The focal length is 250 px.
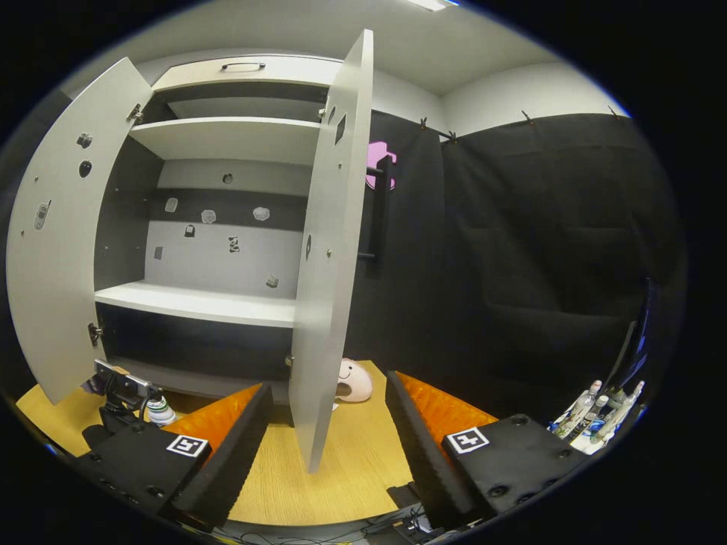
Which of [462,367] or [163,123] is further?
[462,367]

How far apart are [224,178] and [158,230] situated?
29.8 centimetres

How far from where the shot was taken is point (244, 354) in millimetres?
698

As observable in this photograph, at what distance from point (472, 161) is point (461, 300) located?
839 mm

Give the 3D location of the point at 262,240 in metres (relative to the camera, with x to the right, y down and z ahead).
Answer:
(-0.317, -0.118, 0.713)

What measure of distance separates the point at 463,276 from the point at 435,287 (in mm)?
155

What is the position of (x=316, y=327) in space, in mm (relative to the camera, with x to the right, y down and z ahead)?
(-56, 75, 280)

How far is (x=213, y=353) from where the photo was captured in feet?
2.12

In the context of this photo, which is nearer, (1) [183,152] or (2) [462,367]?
(1) [183,152]

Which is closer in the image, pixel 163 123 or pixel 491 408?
pixel 163 123

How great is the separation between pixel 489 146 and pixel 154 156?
1490 millimetres

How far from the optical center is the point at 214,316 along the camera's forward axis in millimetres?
412

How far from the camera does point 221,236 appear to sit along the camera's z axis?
0.66 metres

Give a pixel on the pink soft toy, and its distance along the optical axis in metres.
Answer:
[354,381], 0.733 metres

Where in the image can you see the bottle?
[160,412]

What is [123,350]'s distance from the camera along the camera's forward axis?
0.40 meters

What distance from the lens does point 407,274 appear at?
1140 millimetres

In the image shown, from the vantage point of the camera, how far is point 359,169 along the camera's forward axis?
8.34 inches

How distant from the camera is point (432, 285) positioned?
1.19 m
